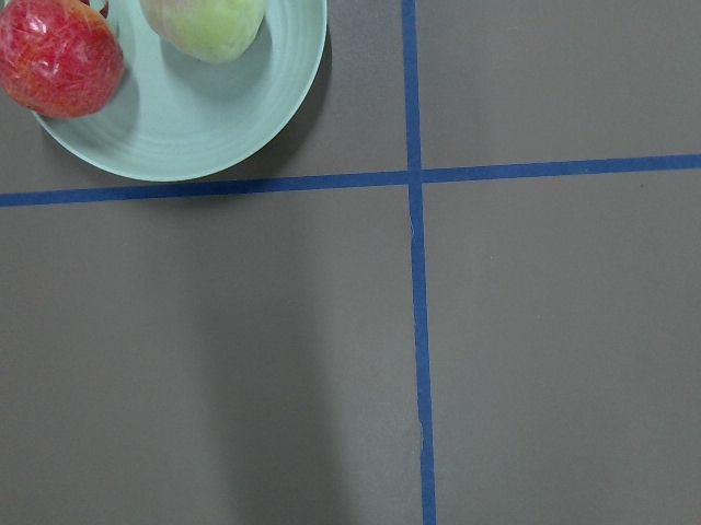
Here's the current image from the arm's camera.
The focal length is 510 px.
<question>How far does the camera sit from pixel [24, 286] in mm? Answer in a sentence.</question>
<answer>The depth of pixel [24, 286] is 392 millimetres.</answer>
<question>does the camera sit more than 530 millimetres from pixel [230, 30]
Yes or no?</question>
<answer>No</answer>
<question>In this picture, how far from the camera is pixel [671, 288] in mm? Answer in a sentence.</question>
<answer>The camera is separated from pixel [671, 288] by 374 millimetres.</answer>
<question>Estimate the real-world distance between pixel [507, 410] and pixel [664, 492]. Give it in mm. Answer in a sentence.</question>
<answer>The 3D distance between pixel [507, 410] and pixel [664, 492] comes to 134 millimetres.</answer>
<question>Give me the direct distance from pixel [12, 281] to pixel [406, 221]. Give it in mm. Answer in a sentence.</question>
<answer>A string stretched from pixel [12, 281] to pixel [406, 221] would measure 309 millimetres.</answer>
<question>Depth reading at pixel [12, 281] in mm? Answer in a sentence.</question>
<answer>From where the picture was taken, pixel [12, 281] is about 392 millimetres away.</answer>
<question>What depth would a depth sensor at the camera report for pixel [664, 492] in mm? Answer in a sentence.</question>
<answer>The distance between the lens and pixel [664, 492] is 381 millimetres.</answer>
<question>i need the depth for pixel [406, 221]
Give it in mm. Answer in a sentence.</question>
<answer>In camera coordinates, pixel [406, 221] has a depth of 379 millimetres.</answer>
